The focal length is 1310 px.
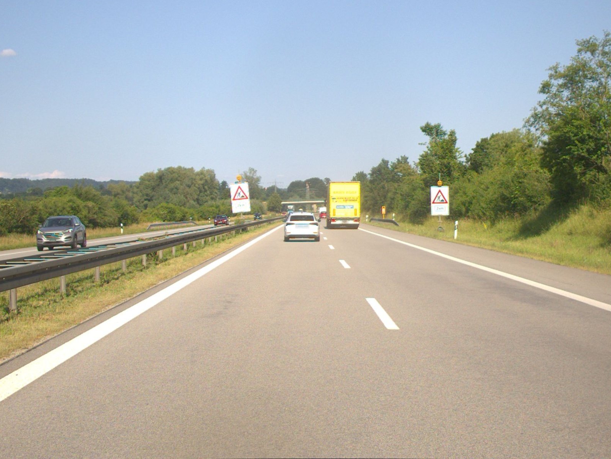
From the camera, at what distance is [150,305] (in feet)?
67.0

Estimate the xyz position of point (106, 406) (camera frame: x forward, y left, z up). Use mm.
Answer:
(10055, 1528, -1347)

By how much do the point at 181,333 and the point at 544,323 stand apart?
499 cm

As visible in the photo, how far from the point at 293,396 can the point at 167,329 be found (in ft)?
20.0

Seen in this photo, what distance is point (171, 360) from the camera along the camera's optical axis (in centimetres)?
1316

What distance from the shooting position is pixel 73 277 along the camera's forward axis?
23462mm

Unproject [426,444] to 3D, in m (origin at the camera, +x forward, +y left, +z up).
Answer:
(8.52, -0.79, -1.39)

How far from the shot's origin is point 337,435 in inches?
349

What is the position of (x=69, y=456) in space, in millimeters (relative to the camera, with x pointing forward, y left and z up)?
(8039, 1448, -1378)

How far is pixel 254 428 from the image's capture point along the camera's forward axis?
909cm

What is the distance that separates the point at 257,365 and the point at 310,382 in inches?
52.3

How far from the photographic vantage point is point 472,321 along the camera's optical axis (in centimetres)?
1766

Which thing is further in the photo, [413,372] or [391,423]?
[413,372]

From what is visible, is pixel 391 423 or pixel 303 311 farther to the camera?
pixel 303 311

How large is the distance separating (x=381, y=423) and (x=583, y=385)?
2.73 metres

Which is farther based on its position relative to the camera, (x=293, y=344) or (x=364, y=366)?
(x=293, y=344)

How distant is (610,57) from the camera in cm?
5672

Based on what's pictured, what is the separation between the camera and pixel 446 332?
1622 cm

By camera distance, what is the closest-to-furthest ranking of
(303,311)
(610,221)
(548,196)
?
(303,311) < (610,221) < (548,196)

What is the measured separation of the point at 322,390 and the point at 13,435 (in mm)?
3072

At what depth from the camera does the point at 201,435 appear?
882 centimetres

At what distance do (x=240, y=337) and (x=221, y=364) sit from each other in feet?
8.41

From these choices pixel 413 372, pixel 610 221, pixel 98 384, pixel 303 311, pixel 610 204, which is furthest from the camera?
pixel 610 204
